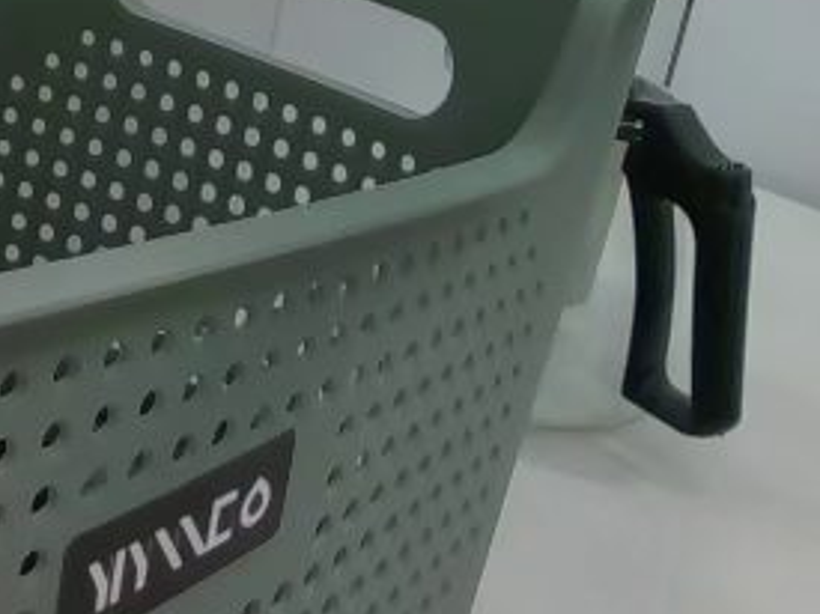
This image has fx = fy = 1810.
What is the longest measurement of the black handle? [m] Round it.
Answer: About 0.11m.
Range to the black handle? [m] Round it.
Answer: About 0.59m.
